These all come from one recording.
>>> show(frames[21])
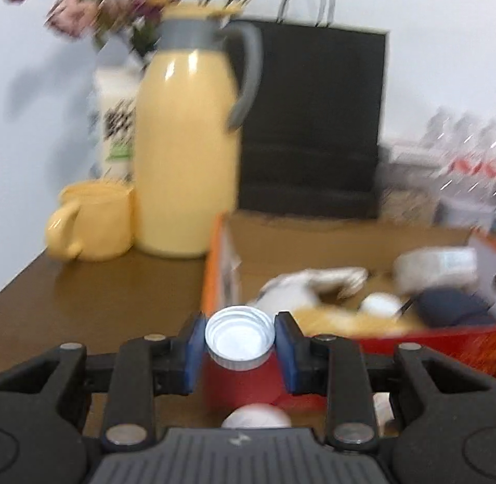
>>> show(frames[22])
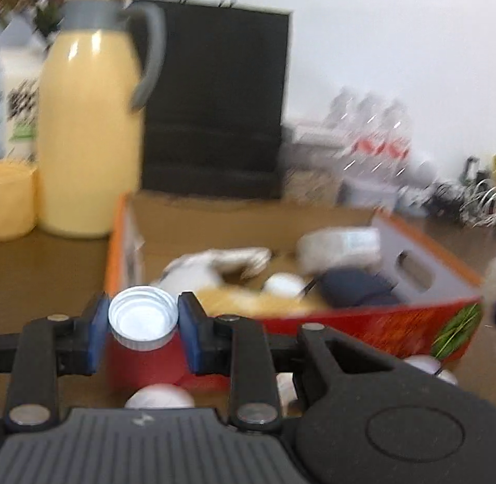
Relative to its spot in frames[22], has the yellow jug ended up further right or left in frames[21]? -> right
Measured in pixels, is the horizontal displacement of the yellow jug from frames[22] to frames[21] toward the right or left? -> right
